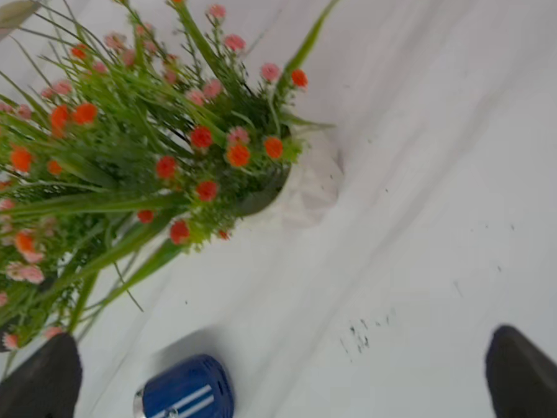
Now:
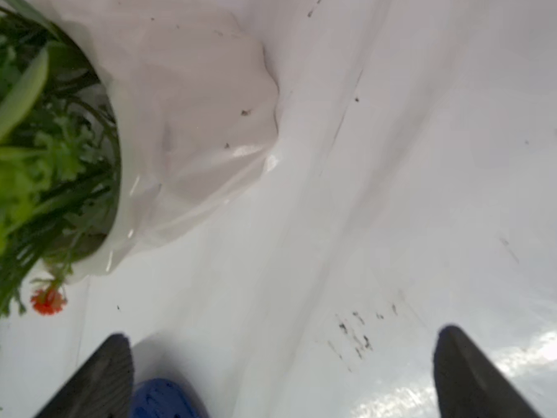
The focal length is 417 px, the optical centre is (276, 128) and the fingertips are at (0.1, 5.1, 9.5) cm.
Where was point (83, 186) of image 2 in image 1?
[268, 177]
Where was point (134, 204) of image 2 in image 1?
[288, 191]
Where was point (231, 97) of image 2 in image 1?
[328, 166]
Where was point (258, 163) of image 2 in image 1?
[324, 211]
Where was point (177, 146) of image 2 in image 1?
[308, 174]
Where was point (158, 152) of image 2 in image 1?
[302, 170]
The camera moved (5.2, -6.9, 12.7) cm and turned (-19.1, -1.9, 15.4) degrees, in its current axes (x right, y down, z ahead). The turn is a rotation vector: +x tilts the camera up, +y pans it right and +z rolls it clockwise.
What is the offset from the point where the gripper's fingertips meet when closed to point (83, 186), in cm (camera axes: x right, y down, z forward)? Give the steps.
In image 1: (268, 177)
Lens distortion: small
Without the rotation = (268, 177) rotated by (19.1, 1.9, -15.4) degrees = (276, 37)
Shift in x = 276 - 83 = 193 px
Pixels from centre = 276 - 276 = 0 px
Depth = (focal length * move right - pixels from centre * move ahead) / shift = (417 * 5.2 - 0 * 12.7) / 193 = (2168.4 - 0) / 193 = 2168.4 / 193 = 11.2 cm
Right of the camera = (x - centre x) * depth / focal length = (83 - 276) * 11.2 / 417 = -5.2 cm
Down from the camera = (y - centre y) * depth / focal length = (186 - 128) * 11.2 / 417 = 1.6 cm
From the fingertips = (right, down, depth) - fingertips = (-5.2, 1.6, 11.2) - (0.1, 5.1, 9.5) = (-5.3, -3.5, 1.7) cm
Would closing now pinch that exact spot? no
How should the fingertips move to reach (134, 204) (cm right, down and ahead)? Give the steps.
In image 1: (288, 191)
Lens distortion: small
Without the rotation = (288, 191) rotated by (19.1, 1.9, -15.4) degrees = (300, 45)
Shift in x = 300 - 134 = 166 px
Pixels from centre = 300 - 276 = 24 px
Depth = (focal length * move right - pixels from centre * move ahead) / shift = (417 * 5.2 - 24 * 12.7) / 166 = (2168.4 - 304.8) / 166 = 1863.6 / 166 = 11.2 cm
Right of the camera = (x - centre x) * depth / focal length = (134 - 276) * 11.2 / 417 = -3.8 cm
Down from the camera = (y - centre y) * depth / focal length = (204 - 128) * 11.2 / 417 = 2.0 cm
From the fingertips = (right, down, depth) - fingertips = (-3.8, 2.0, 11.2) - (0.1, 5.1, 9.5) = (-3.9, -3.1, 1.7) cm
Would closing now pinch that exact spot? no
